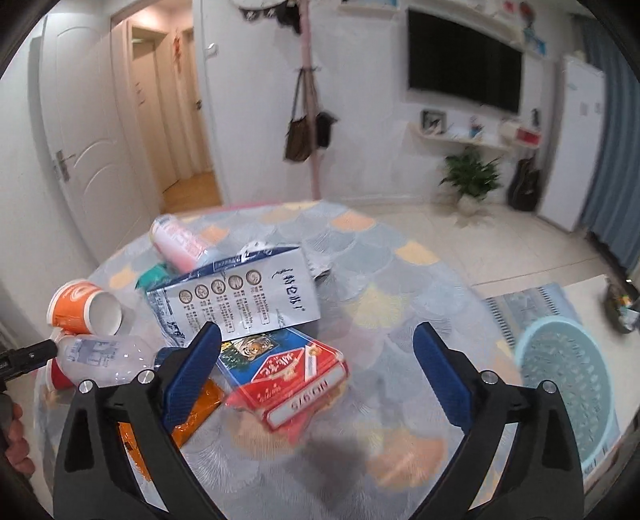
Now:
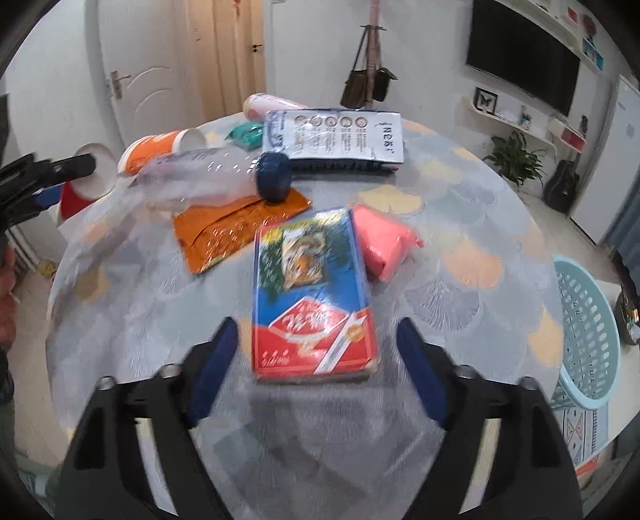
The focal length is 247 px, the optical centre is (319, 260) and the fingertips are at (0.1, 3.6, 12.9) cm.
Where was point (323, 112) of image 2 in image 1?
[205, 277]
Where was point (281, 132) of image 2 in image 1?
[172, 318]
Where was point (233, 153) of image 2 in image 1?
[133, 353]
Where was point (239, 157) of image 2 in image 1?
[138, 361]
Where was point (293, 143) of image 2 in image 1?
[189, 328]
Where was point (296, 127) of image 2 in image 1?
[184, 306]
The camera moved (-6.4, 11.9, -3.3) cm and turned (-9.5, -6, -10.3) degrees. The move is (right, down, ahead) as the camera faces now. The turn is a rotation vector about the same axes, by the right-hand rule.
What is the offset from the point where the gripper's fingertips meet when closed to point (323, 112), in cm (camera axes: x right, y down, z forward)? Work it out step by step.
Match in image 1: (205, 277)
Lens distortion: too large to triangulate
Estimated depth ~ 20.2 cm
Right of the camera ~ 0.4 cm
Down from the camera ~ -13.9 cm
Offset = (right, down, depth) - fingertips = (0.4, -13.9, 20.2) - (0.1, 3.6, 12.9) = (0.3, -17.5, 7.3) cm
Between the fingers? no
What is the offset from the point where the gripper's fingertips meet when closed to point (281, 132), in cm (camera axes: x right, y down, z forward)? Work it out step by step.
Match in image 1: (172, 318)
Lens distortion: too large to triangulate
Estimated depth ~ 20.6 cm
Right of the camera ~ -3.6 cm
Down from the camera ~ -11.9 cm
Offset = (right, down, depth) - fingertips = (-3.6, -11.9, 20.6) - (0.1, 3.6, 12.9) = (-3.7, -15.5, 7.7) cm
Between the fingers? no
